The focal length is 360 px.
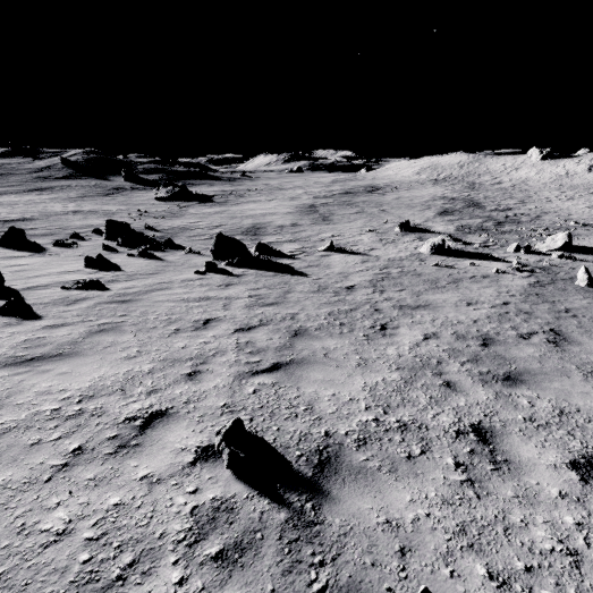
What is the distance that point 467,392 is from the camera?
5.79 meters

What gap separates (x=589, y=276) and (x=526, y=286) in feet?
7.39

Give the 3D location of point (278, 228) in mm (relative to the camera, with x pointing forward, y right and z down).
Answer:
(28151, -1462, -5236)

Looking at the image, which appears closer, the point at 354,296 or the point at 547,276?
the point at 354,296

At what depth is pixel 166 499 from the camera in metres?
3.13

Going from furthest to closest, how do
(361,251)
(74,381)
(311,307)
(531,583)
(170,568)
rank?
(361,251) > (311,307) > (74,381) > (531,583) > (170,568)

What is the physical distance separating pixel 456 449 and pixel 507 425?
43.8 inches

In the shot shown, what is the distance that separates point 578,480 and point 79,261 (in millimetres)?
18357

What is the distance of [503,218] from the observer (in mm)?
32252

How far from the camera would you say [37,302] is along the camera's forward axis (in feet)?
30.9

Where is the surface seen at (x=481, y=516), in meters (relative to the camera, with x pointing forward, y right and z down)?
(3.36, 1.67, 2.00)

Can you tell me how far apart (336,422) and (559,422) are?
10.3ft

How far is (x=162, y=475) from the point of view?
11.2 ft

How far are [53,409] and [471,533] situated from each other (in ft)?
15.7

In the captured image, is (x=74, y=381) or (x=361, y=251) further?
(x=361, y=251)

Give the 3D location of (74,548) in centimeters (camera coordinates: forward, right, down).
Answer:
(259, -168, 191)

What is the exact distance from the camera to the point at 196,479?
3.41m

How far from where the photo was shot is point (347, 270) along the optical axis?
15.6 m

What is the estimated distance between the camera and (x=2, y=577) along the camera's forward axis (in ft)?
7.63

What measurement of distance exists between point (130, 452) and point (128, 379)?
182 cm

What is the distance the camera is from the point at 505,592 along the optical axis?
2.67 metres

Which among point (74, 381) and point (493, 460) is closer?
point (493, 460)

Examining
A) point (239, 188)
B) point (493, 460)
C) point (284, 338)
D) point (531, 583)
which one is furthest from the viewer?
point (239, 188)
